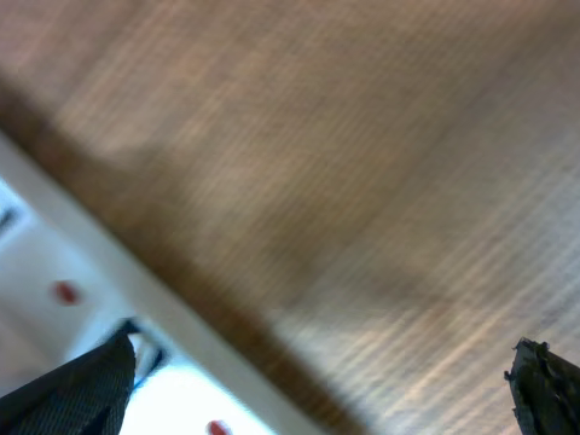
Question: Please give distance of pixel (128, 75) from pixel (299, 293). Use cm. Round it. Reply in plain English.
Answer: The 3D distance between pixel (128, 75) and pixel (299, 293) comes to 8 centimeters.

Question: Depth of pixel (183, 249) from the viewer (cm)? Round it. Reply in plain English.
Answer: In camera coordinates, pixel (183, 249) has a depth of 12 centimeters.

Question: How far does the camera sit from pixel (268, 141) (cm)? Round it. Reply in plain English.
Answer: The estimated depth of pixel (268, 141) from the camera is 11 centimeters.

